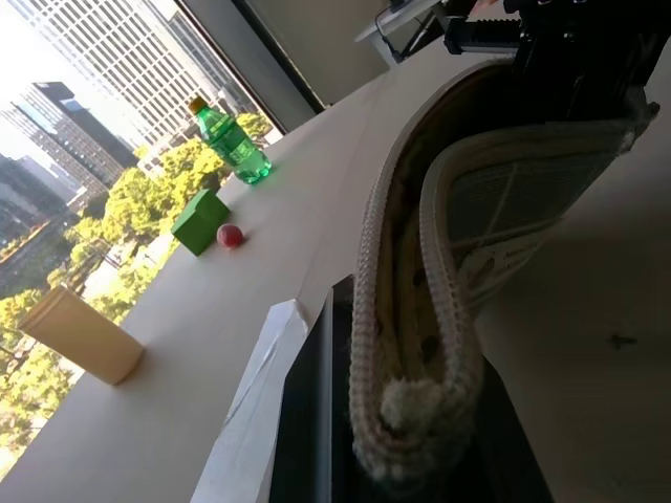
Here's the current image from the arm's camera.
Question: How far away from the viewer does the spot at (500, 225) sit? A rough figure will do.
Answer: It's roughly 13cm from the lens.

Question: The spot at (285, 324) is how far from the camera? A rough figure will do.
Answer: 32cm.

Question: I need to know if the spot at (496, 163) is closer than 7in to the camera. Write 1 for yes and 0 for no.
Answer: 1

